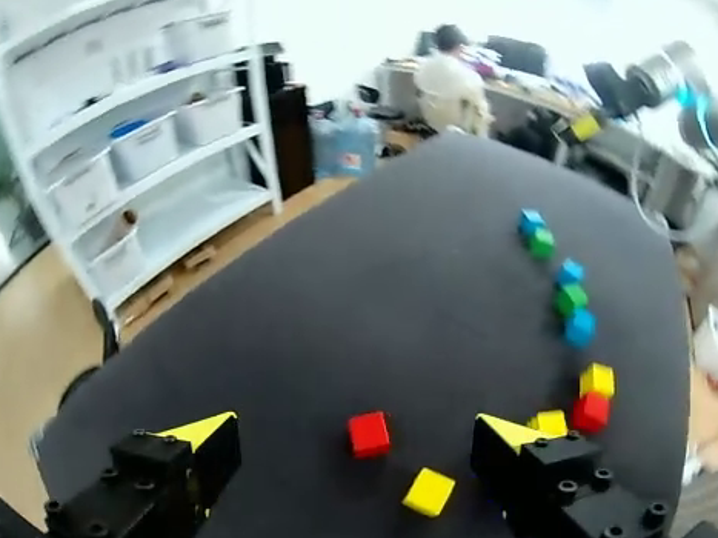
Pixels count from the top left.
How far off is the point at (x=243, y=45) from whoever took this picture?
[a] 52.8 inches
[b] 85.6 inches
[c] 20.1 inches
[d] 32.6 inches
[a]
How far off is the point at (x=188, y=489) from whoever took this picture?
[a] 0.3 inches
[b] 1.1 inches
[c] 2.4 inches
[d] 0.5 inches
[c]
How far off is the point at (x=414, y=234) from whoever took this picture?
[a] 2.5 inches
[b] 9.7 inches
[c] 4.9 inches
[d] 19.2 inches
[d]
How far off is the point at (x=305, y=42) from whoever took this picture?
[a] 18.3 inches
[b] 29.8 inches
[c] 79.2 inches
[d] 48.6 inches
[c]
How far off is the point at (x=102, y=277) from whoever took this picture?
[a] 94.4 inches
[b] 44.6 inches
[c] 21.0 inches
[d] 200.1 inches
[b]
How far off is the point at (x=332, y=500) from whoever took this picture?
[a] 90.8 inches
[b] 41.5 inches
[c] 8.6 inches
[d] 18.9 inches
[c]
